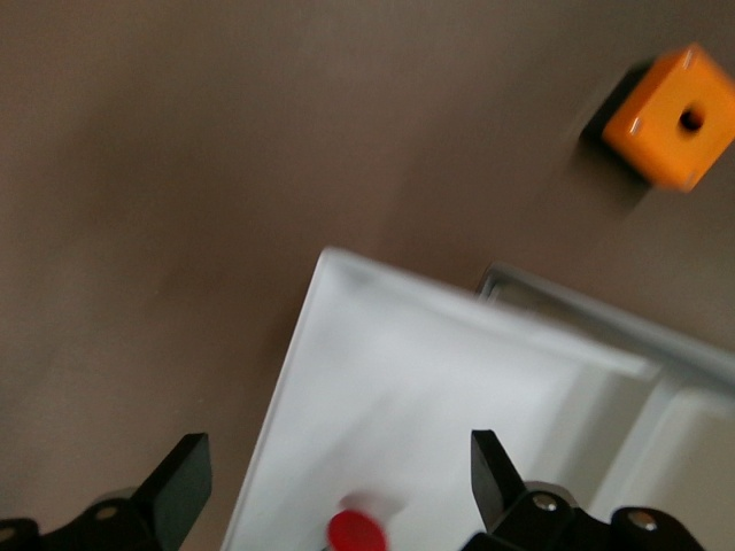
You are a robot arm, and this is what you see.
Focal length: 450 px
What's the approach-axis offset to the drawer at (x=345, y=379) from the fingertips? 100 millimeters
